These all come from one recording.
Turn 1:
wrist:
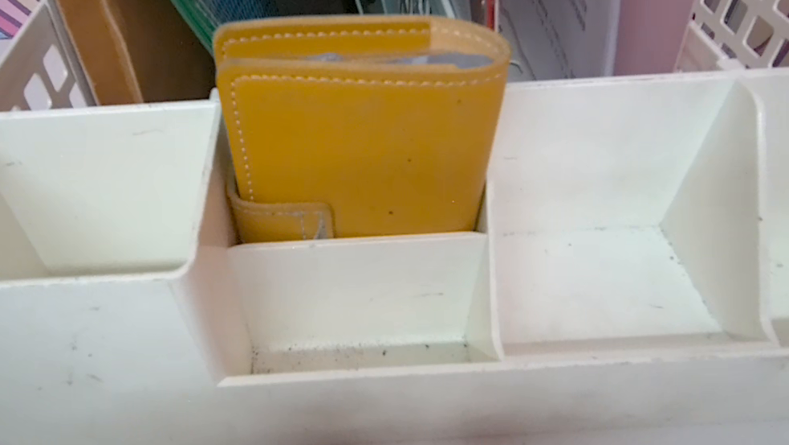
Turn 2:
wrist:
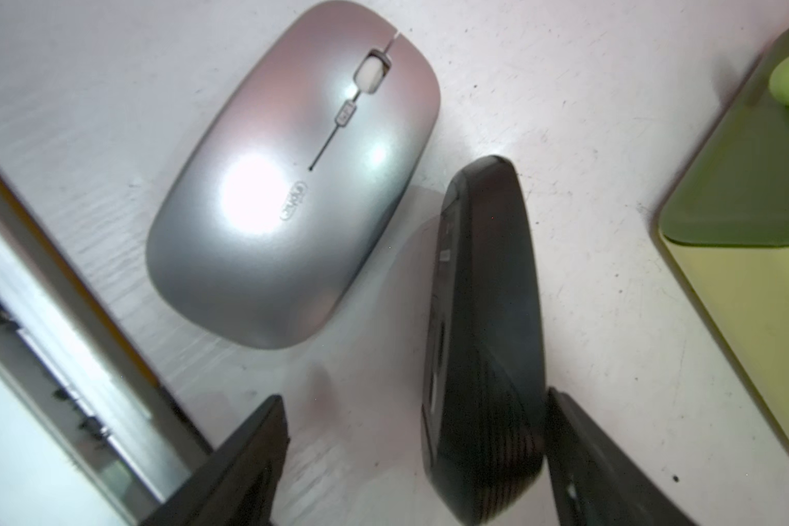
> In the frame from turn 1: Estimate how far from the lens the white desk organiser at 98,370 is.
141 mm
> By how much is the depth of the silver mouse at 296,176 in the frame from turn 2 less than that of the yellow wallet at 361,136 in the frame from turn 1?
45 mm
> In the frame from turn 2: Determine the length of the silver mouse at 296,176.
102 mm
